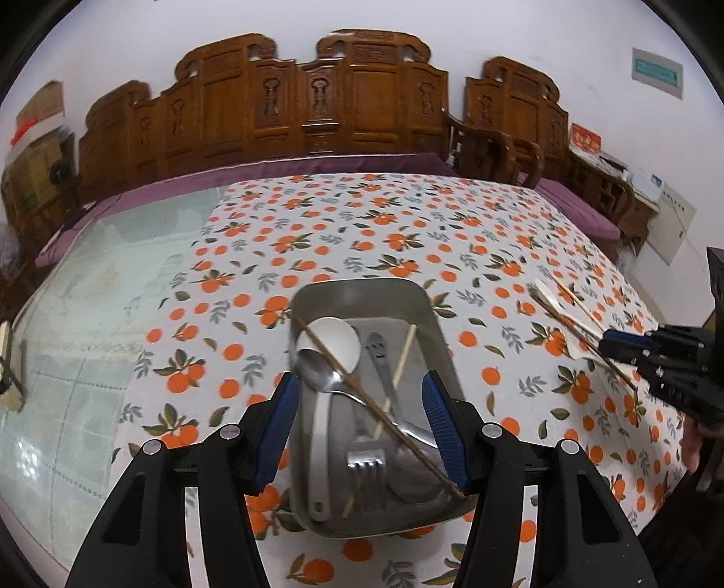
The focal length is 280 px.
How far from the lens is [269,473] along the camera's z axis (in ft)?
0.24

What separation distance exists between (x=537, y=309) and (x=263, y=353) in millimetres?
337

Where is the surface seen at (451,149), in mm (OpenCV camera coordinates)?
(398, -701, 1038)

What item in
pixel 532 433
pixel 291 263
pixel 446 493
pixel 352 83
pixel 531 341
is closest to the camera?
pixel 446 493

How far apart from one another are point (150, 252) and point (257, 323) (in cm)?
30.9

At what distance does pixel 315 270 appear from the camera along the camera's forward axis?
34.9cm

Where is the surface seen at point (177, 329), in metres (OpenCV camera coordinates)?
(-0.215, 0.025, 0.273)

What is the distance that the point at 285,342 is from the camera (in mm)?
271

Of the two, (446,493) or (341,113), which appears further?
(341,113)

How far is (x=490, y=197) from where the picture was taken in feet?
1.87

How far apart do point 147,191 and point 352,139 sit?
99.1cm

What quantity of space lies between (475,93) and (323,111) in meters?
0.75

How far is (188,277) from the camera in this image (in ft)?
1.10

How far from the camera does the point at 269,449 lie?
80 millimetres

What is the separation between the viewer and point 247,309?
300 mm

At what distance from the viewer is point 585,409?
215mm

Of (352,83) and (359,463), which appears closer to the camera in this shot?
(359,463)

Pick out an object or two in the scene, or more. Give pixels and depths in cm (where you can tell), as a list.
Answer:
- fork (366,466): 18.2 cm
- white spoon (546,291): 31.9 cm
- pale green glass tabletop (91,316)
- metal tray (409,294): 26.3 cm
- metal spoon (319,370): 21.6 cm
